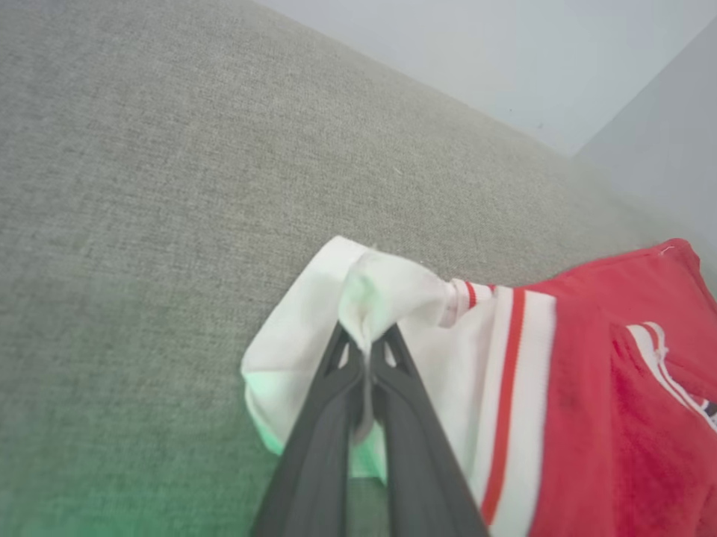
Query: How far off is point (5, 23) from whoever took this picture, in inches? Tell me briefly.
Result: The distance from the camera to point (5, 23) is 5.4 in.
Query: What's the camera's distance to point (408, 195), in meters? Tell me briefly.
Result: Measured from the camera, point (408, 195) is 0.177 m away.
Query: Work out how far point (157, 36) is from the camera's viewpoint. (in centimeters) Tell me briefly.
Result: In this image, the depth of point (157, 36) is roughly 17.0 cm.
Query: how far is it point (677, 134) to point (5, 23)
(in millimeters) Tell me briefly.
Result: The 3D distance between point (677, 134) and point (5, 23) comes to 898 mm.
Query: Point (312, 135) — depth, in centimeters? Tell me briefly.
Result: The camera is separated from point (312, 135) by 17.3 cm.
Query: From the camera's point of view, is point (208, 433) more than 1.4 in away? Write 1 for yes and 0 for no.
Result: 1
